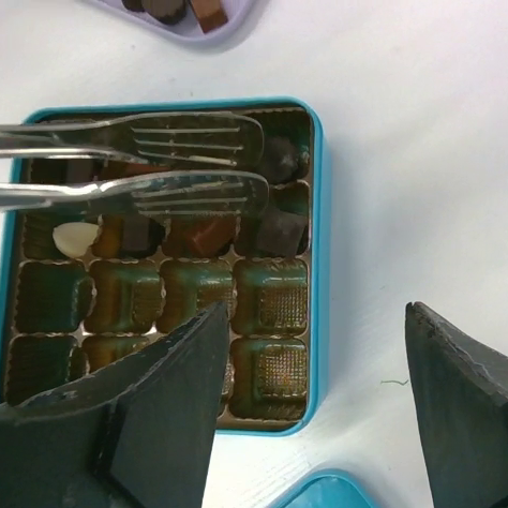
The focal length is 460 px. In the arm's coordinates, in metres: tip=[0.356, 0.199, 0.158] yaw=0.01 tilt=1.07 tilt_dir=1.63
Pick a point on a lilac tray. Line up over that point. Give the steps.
Lilac tray: pixel (184, 32)
Spot straight below the gripper: (337, 327)
Gap right in the picture: about -0.109 m
Gap up in the picture: about 0.209 m
Picture right, in the arm's axes = (cos(yaw), sin(yaw)) = (cos(0.01), sin(0.01)) = (1.000, 0.010)
Picture up, in the arm's axes = (-sin(yaw), cos(yaw)) = (-0.010, 1.000)
Move = gap right * picture right + gap up * picture up = -0.109 * (1.000, 0.010) + 0.209 * (-0.010, 1.000) = (-0.111, 0.208) m
New position = tip + move = (0.356, 0.199) + (-0.111, 0.208) = (0.245, 0.407) m
Distance to move = sqrt((-0.111)^2 + 0.208^2) = 0.236 m
Lined up to begin with (within 0.02 m)? 0.236 >= 0.02, so no
